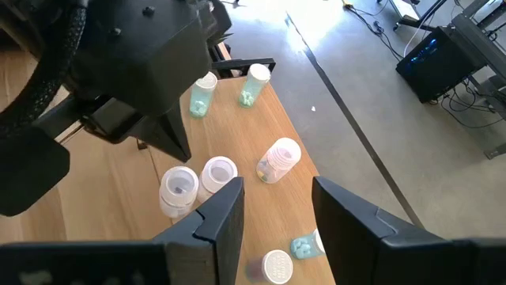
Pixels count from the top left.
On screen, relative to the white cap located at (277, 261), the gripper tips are higher.
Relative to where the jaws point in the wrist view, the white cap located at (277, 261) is 11.1 cm down.
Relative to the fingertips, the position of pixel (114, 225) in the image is lower.
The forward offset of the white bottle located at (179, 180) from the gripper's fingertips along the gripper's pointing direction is 10.9 cm.
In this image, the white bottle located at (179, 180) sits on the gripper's left.
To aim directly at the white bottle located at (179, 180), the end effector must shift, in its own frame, down.
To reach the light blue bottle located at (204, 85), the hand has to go left.
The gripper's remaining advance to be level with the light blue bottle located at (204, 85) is 18.7 cm.
